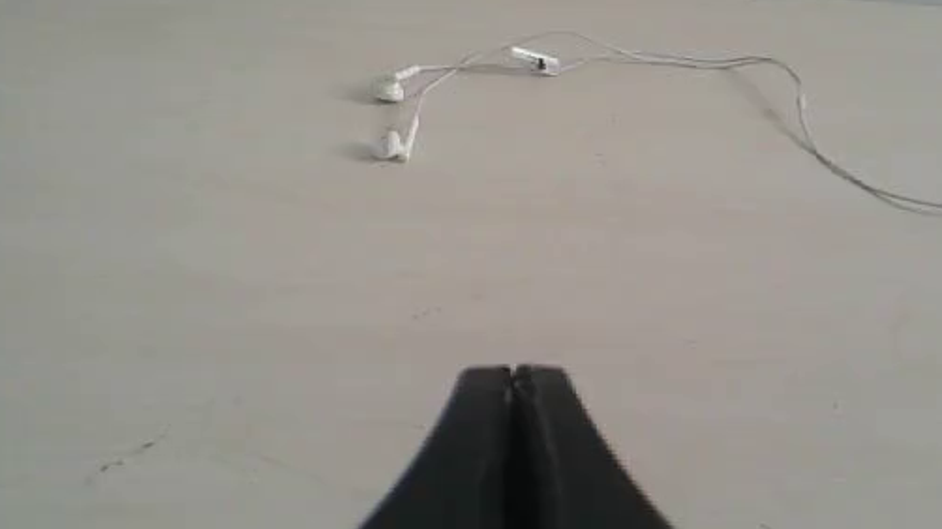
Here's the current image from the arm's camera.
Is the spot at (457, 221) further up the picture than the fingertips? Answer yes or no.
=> Yes.
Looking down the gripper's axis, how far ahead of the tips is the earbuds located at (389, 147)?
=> ~0.348 meters.
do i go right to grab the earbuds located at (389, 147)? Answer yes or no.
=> No.
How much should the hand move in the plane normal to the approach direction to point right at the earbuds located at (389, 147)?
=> 0.065 meters left, 0.075 meters down.
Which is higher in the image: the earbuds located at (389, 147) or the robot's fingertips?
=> The earbuds located at (389, 147).
